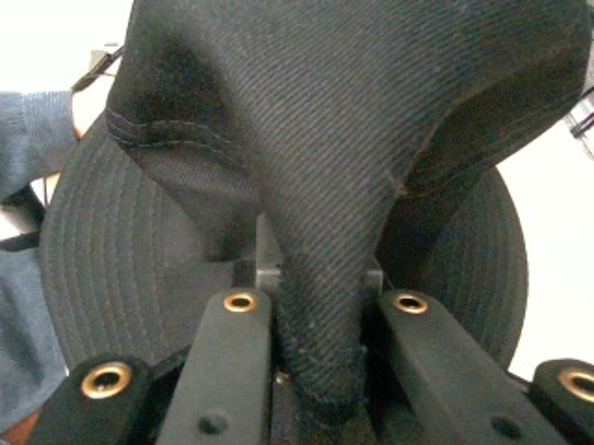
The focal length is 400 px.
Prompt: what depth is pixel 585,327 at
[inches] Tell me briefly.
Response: Pixel 585,327 appears at a camera distance of 16.4 in.

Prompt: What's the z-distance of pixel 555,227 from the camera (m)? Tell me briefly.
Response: The range from the camera to pixel 555,227 is 0.454 m.

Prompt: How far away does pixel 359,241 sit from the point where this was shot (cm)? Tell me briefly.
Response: The estimated depth of pixel 359,241 from the camera is 6.6 cm.

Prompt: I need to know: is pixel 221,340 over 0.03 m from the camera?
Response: Yes.

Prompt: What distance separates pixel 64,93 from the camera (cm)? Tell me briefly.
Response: From the lens, pixel 64,93 is about 38.4 cm away.

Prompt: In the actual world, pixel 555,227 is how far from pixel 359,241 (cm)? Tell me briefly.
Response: The real-world distance between pixel 555,227 and pixel 359,241 is approximately 47.0 cm.

